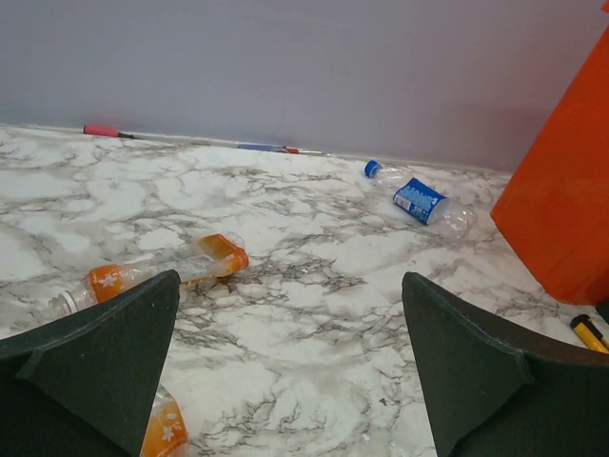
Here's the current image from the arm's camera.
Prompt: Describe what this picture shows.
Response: Two dark gripper fingers reach over a white marbled surface with clear plastic bottles lying on it, a large orange object at the right and a plain pale wall behind.

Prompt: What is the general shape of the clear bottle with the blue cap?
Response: It is roughly cylindrical, narrowing towards the cap.

Prompt: How far off is the spot at pixel x=47, y=154 from whoever took this picture (centimeters)? Number only.
Response: 57.7

Prompt: So how far away from us is the table at x=291, y=286 in this picture (centimeters)? Number only.
Response: 49.9

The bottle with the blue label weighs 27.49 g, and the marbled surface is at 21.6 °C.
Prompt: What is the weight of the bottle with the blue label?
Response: 27.49 g

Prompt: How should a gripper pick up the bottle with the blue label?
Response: Grip it gently around its middle, since thin plastic can buckle if squeezed too hard.

